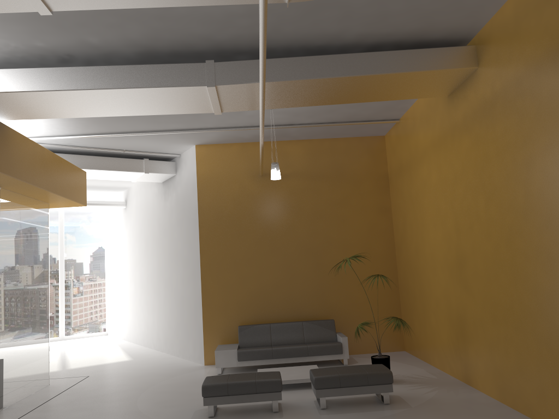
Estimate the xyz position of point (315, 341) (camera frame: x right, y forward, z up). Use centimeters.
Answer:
(69, 924, -253)

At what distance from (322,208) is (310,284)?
5.22ft

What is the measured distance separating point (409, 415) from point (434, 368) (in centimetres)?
264

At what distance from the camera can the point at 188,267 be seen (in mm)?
10408

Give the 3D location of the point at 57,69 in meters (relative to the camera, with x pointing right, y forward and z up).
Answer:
(-2.64, 5.76, 1.67)

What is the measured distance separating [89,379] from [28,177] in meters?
3.99

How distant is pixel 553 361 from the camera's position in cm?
477

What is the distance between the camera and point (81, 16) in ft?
16.5

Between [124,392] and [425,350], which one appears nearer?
[124,392]

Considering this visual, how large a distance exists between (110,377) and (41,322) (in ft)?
5.34

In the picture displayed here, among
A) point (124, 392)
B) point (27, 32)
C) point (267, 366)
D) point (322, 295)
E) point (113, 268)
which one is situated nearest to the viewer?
point (27, 32)

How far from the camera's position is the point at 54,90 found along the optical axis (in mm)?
5730

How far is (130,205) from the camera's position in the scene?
1423 cm

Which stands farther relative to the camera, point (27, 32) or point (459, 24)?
point (459, 24)

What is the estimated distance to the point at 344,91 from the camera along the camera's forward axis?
6413 mm

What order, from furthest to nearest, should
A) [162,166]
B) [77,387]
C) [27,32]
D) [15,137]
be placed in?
[162,166], [77,387], [15,137], [27,32]

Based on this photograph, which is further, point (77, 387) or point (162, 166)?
point (162, 166)

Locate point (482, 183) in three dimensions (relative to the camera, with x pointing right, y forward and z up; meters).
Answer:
(2.54, 6.04, 0.33)

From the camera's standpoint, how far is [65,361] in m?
11.2

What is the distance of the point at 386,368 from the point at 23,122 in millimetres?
6944

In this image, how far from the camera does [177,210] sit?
1099cm

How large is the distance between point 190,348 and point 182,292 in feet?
3.96

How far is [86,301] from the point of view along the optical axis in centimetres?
1613
